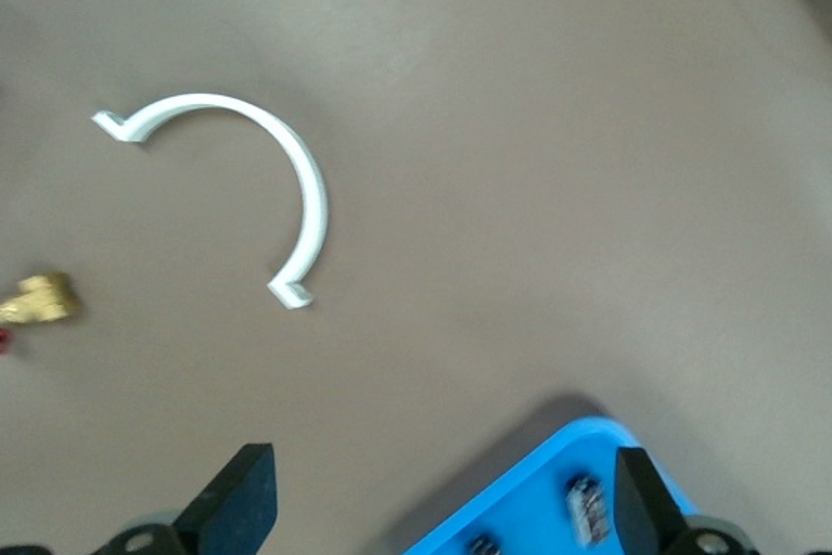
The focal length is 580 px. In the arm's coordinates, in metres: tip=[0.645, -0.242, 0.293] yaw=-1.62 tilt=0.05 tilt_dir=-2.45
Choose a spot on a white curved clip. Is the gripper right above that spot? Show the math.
White curved clip: pixel (310, 180)
Where the gripper would land: (454, 290)
Error right in the picture ~ -0.103 m
Error up in the picture ~ 0.088 m
Picture right, in the arm's axes = (cos(yaw), sin(yaw)) = (cos(-1.62), sin(-1.62)) = (-0.049, -0.999)
Picture up, in the arm's axes = (-sin(yaw), cos(yaw)) = (0.999, -0.049)
Move = error right * picture right + error up * picture up = -0.103 * (-0.049, -0.999) + 0.088 * (0.999, -0.049) = (0.093, 0.099) m
Goal = tip + move = (0.645, -0.242) + (0.093, 0.099) = (0.738, -0.143) m
Length of the move = sqrt(0.093**2 + 0.099**2) = 0.136 m
Lined up (within 0.02 m)? 0.136 >= 0.02, so no
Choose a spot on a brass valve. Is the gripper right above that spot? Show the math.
Brass valve: pixel (37, 298)
Where the gripper would land: (454, 290)
Error right in the picture ~ -0.314 m
Error up in the picture ~ 0.005 m
Picture right, in the arm's axes = (cos(yaw), sin(yaw)) = (cos(-1.62), sin(-1.62)) = (-0.049, -0.999)
Picture up, in the arm's axes = (-sin(yaw), cos(yaw)) = (0.999, -0.049)
Move = error right * picture right + error up * picture up = -0.314 * (-0.049, -0.999) + 0.005 * (0.999, -0.049) = (0.020, 0.313) m
Goal = tip + move = (0.645, -0.242) + (0.020, 0.313) = (0.665, 0.071) m
Length of the move = sqrt(0.020**2 + 0.313**2) = 0.314 m
Lined up (within 0.02 m)? 0.314 >= 0.02, so no
